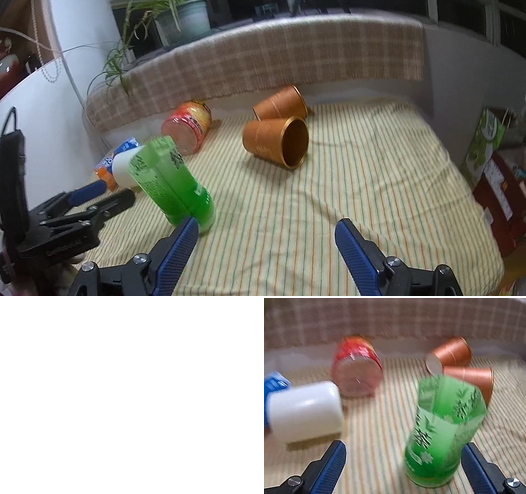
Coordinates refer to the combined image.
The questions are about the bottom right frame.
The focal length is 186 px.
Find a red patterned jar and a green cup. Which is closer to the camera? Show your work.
Red patterned jar: pixel (356, 368), depth ≈ 27.9 cm
Green cup: pixel (443, 431), depth ≈ 13.6 cm
Comparison: 13.6 < 27.9
Closer to the camera: green cup
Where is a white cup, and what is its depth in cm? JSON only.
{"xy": [304, 410], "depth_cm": 20.5}
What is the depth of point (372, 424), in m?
0.274
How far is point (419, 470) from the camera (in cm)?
18.1
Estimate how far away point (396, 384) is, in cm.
35.4
